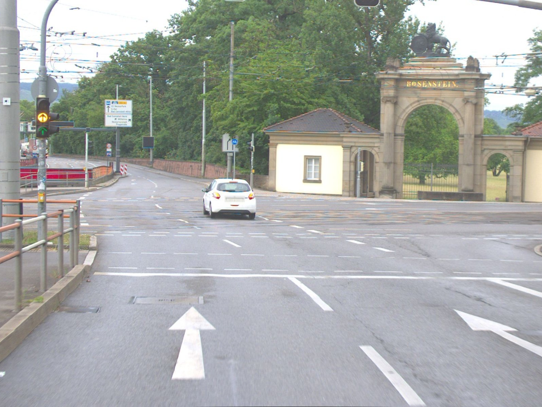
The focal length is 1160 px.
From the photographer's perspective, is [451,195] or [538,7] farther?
[451,195]

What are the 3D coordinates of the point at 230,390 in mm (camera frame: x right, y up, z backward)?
(-315, -1449, -9074)

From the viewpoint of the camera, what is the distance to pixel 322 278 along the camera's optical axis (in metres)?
19.8

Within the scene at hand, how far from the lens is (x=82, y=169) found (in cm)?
7202

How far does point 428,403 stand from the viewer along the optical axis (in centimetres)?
858

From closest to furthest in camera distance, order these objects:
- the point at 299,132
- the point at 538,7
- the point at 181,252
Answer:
1. the point at 538,7
2. the point at 181,252
3. the point at 299,132

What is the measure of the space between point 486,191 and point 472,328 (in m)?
59.5

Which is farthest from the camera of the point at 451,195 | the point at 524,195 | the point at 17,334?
the point at 524,195

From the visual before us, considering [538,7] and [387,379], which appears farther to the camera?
[538,7]

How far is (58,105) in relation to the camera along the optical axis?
23.4 m

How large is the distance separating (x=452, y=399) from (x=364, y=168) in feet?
217

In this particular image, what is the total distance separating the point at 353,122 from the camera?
253 ft

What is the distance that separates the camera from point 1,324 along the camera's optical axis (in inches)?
474

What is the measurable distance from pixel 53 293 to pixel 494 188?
59.5 metres

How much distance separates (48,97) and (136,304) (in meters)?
9.92

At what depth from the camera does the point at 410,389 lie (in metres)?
9.00

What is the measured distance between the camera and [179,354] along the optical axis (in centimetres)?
1079

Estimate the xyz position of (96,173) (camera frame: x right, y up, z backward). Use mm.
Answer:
(-10292, 1762, -68698)

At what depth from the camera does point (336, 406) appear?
27.8 ft

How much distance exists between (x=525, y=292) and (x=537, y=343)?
6.09m

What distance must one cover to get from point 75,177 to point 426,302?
58.0 meters

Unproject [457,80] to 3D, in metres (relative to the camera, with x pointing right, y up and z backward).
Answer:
(11.53, 7.50, -71.48)

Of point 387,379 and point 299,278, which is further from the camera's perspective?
point 299,278
